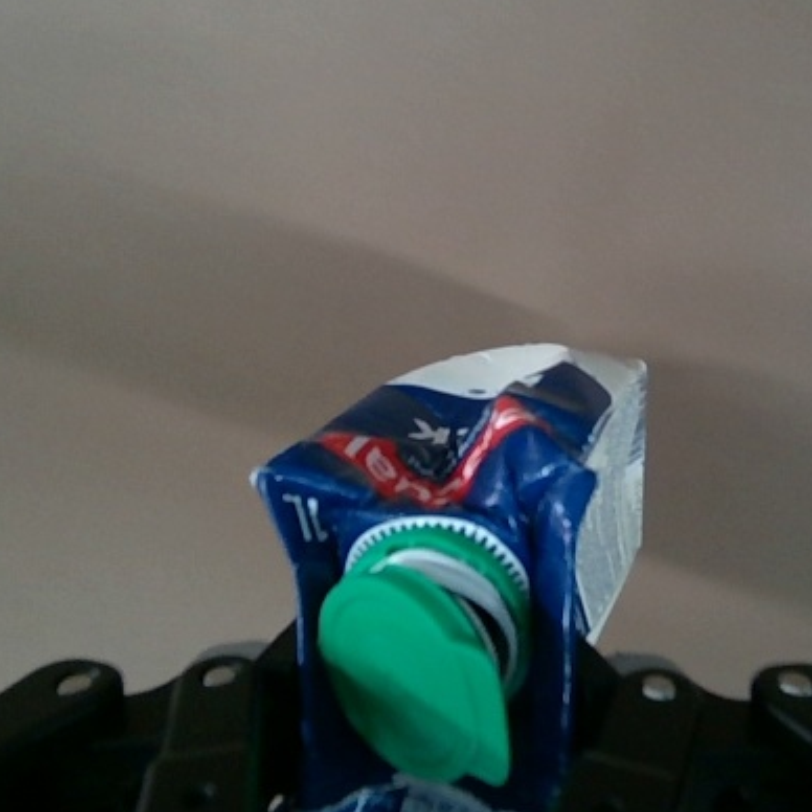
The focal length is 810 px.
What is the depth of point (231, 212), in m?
0.360
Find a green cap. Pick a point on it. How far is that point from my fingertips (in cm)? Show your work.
Where the fingertips would meet: pixel (443, 614), depth ~ 16.4 cm
Green cap: pixel (415, 677), depth ~ 10.9 cm
Forward = object depth - fingertip depth = 10.9 - 16.4 = -5.5 cm
Right of the fingertips ~ 0.0 cm
Down from the fingertips ~ -1.1 cm
Distance = sqrt(forward**2 + right**2 + down**2) = sqrt((-5.5)**2 + 0.0**2 + (-1.1)**2) = 5.6 cm
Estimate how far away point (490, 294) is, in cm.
35.5
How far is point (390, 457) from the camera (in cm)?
12.9
